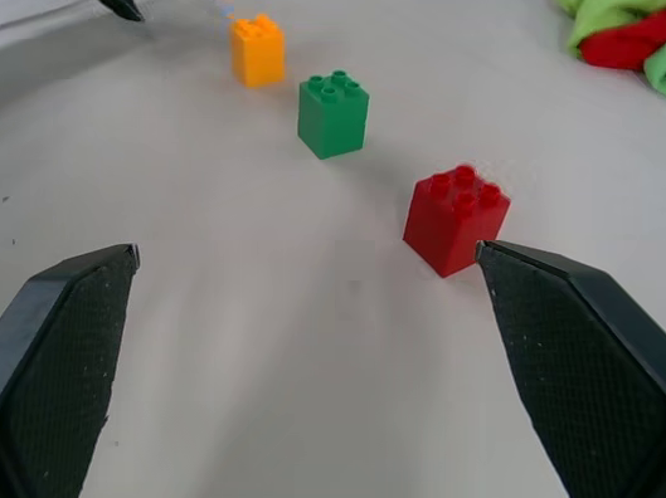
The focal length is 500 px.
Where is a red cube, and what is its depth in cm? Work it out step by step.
Location: (458, 210)
Edge pixels: (418, 252), (482, 181)
Apparent size = sqrt((482 - 418)**2 + (252 - 181)**2) = 96 px
Real size ~ 4.5 cm
Depth = focal length * real size / apparent size = 500 * 4.5 / 96 = 23.4 cm
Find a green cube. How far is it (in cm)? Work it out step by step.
Location: (333, 118)
Edge pixels: (333, 73), (333, 155)
Apparent size = 155 - 73 = 82 px
Real size ~ 5.0 cm
Depth = focal length * real size / apparent size = 500 * 5.0 / 82 = 30.5 cm
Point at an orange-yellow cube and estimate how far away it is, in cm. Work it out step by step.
Location: (257, 40)
Edge pixels: (256, 18), (260, 84)
Apparent size = sqrt((260 - 256)**2 + (84 - 18)**2) = 66 px
Real size ~ 4.8 cm
Depth = focal length * real size / apparent size = 500 * 4.8 / 66 = 36.4 cm
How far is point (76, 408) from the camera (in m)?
0.071
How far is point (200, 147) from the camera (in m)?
0.315
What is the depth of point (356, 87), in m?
0.293
